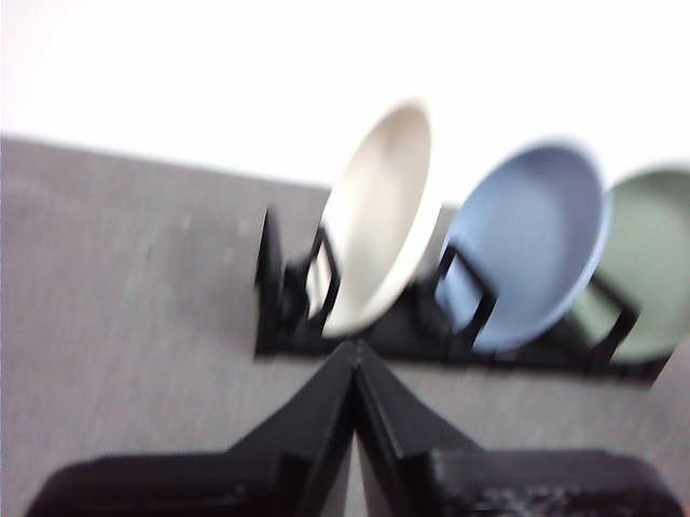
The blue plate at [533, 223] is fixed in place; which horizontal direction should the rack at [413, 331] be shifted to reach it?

Right.

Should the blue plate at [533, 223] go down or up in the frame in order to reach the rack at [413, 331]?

Down.

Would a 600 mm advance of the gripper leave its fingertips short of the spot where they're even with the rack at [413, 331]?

No.

